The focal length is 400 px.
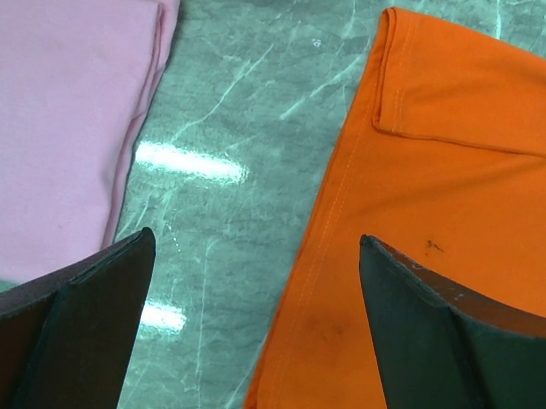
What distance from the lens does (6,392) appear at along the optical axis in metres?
0.069

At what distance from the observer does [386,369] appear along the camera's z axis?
0.115 m

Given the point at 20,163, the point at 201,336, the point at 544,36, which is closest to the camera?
the point at 20,163

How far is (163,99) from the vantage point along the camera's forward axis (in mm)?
288

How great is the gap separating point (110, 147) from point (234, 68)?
0.353ft

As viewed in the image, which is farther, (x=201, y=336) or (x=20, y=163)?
(x=201, y=336)

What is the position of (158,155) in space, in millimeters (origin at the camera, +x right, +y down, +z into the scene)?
(-84, -36, 287)

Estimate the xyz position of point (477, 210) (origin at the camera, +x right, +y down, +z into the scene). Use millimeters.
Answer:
(160, 5, 308)

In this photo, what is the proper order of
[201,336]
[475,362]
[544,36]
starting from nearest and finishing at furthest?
[475,362] < [201,336] < [544,36]

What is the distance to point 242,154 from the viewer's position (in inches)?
11.55

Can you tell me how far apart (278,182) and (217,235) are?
6.0 centimetres

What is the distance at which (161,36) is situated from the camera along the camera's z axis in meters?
0.274

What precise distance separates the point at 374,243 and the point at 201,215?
179 mm

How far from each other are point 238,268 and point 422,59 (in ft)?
0.697

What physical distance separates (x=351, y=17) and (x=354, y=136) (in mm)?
95

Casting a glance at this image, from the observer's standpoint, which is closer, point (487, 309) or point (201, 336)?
point (487, 309)

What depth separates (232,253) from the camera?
0.291 meters

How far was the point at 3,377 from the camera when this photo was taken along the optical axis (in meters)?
0.068

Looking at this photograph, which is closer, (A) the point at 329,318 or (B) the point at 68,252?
(B) the point at 68,252

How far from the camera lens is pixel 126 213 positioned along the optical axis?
0.284 m

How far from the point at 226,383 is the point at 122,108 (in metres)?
0.209

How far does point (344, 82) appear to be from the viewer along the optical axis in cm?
30.3

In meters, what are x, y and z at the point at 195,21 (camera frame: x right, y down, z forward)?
(-0.058, -0.138, 0.291)
